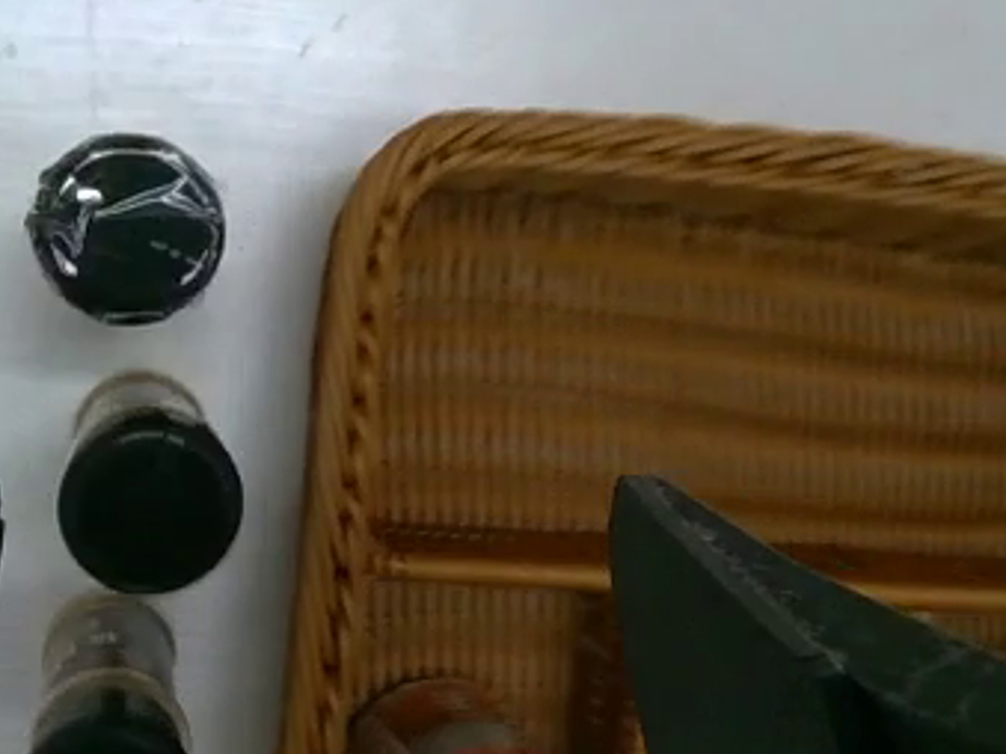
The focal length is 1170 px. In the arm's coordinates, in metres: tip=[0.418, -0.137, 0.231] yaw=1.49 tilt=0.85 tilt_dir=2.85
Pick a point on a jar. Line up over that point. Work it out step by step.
Jar: at (155, 488)
Where the gripper would land: (200, 409)
Error right in the image ~ -0.011 m
Error up in the image ~ -0.016 m
Image right, in the arm's axes = (cos(yaw), sin(yaw)) = (cos(1.49), sin(1.49)) = (0.081, 0.997)
Image up, in the arm's axes = (-sin(yaw), cos(yaw)) = (-0.997, 0.081)
Move = error right * image right + error up * image up = -0.011 * (0.081, 0.997) + (-0.016) * (-0.997, 0.081) = (0.015, -0.012) m
Target = tip + move = (0.418, -0.137) + (0.015, -0.012) = (0.433, -0.149) m
Length of the move = sqrt(0.015**2 + (-0.012)**2) = 0.019 m
Lined up to begin with (within 0.02 m)? 0.019 < 0.02, so yes
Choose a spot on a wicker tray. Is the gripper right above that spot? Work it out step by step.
Wicker tray: at (951, 372)
Where the gripper would land: (200, 409)
Error right in the image ~ 0.267 m
Error up in the image ~ 0.001 m
Image right, in the arm's axes = (cos(yaw), sin(yaw)) = (cos(1.49), sin(1.49)) = (0.081, 0.997)
Image up, in the arm's axes = (-sin(yaw), cos(yaw)) = (-0.997, 0.081)
Move = error right * image right + error up * image up = 0.267 * (0.081, 0.997) + 0.001 * (-0.997, 0.081) = (0.021, 0.266) m
Target = tip + move = (0.418, -0.137) + (0.021, 0.266) = (0.439, 0.129) m
Length of the move = sqrt(0.021**2 + 0.266**2) = 0.267 m
Lined up (within 0.02 m)? 0.267 >= 0.02, so no
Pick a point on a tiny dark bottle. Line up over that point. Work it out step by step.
Tiny dark bottle: at (129, 215)
Where the gripper would land: (200, 409)
Error right in the image ~ -0.016 m
Error up in the image ~ 0.043 m
Image right, in the arm's axes = (cos(yaw), sin(yaw)) = (cos(1.49), sin(1.49)) = (0.081, 0.997)
Image up, in the arm's axes = (-sin(yaw), cos(yaw)) = (-0.997, 0.081)
Move = error right * image right + error up * image up = -0.016 * (0.081, 0.997) + 0.043 * (-0.997, 0.081) = (-0.044, -0.012) m
Target = tip + move = (0.418, -0.137) + (-0.044, -0.012) = (0.374, -0.149) m
Length of the move = sqrt((-0.044)**2 + (-0.012)**2) = 0.046 m
Lined up to begin with (within 0.02 m)? 0.046 >= 0.02, so no
